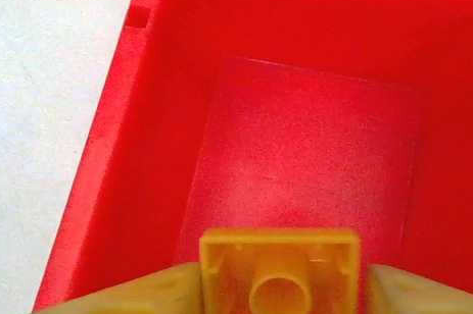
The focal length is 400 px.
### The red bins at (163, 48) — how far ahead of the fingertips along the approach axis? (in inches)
2.3 in

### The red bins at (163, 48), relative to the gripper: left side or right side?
left

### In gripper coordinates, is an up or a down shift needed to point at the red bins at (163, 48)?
up

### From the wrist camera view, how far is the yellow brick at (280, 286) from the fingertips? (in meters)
0.008 m

